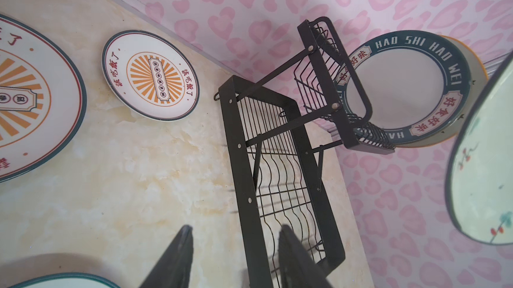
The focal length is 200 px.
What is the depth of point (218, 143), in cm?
43.0
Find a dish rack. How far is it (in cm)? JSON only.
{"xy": [282, 196], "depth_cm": 50.2}
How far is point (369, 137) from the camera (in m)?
0.282
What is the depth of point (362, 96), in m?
0.249
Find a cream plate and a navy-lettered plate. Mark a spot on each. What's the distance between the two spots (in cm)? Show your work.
Cream plate: at (23, 96), depth ≈ 24.1 cm
Navy-lettered plate: at (411, 68), depth ≈ 37.3 cm
Difference across the image ≈ 59.8 cm
Depth difference = 37.3 - 24.1 = 13.2 cm
Straight-line distance = √(difference across the image² + depth difference²) = √(59.8² + 13.2²) = 61.2 cm
